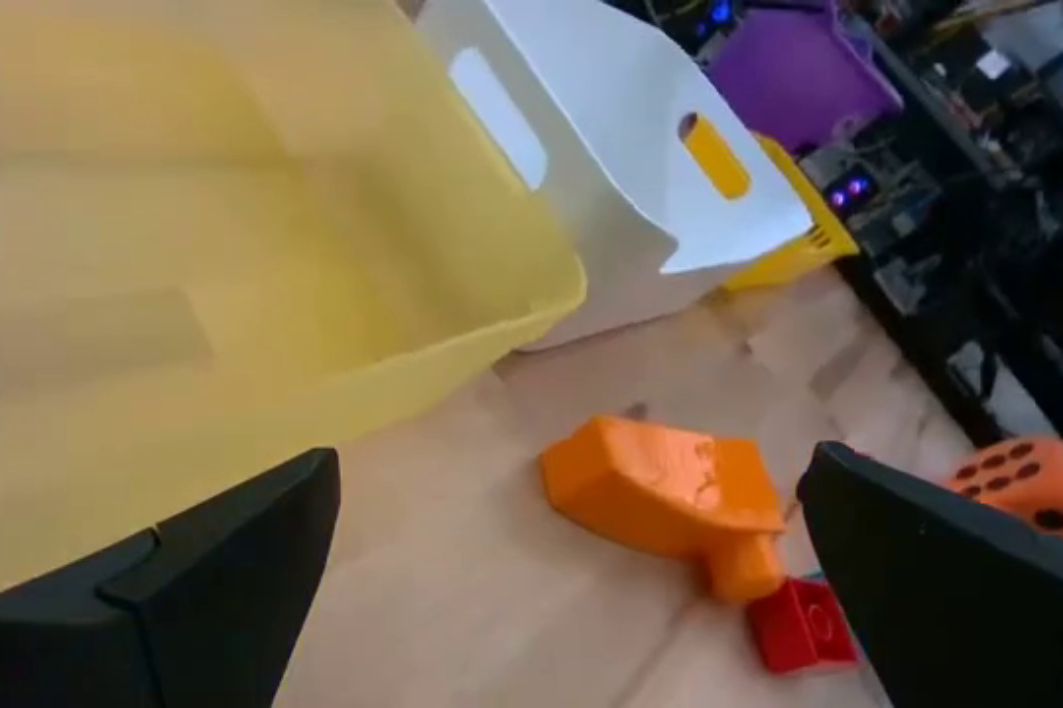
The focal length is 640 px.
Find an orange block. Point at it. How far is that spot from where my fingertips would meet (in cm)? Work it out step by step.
Where the fingertips would meet: at (572, 471), depth ≈ 11.0 cm
Orange block: at (662, 488), depth ≈ 21.1 cm
Forward = object depth − fingertip depth = 21.1 − 11.0 = 10.1 cm
Right of the fingertips ≈ 3.9 cm
Down from the fingertips ≈ 2.4 cm
Distance = √(forward² + right² + down²) = √(10.1² + 3.9² + 2.4²) = 11.1 cm
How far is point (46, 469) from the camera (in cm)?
13.2
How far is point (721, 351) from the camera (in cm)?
35.9
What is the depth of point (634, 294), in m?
0.249
